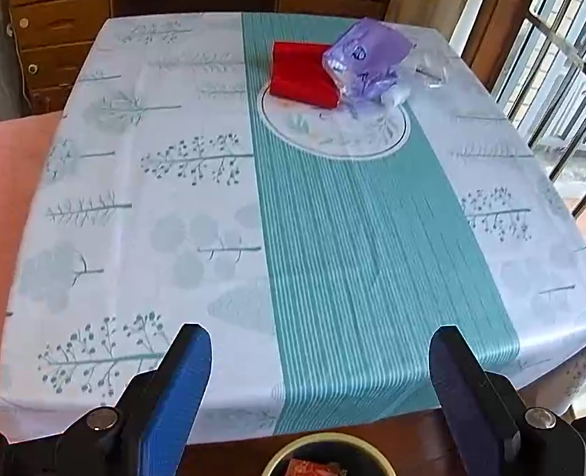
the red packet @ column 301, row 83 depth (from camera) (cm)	58
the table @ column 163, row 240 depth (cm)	42
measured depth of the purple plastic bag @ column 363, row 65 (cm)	59
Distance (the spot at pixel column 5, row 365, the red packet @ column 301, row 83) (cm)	51
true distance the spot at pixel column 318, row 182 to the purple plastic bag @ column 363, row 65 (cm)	22
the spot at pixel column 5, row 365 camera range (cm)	32
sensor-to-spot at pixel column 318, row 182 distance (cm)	50
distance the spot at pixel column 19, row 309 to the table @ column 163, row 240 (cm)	17
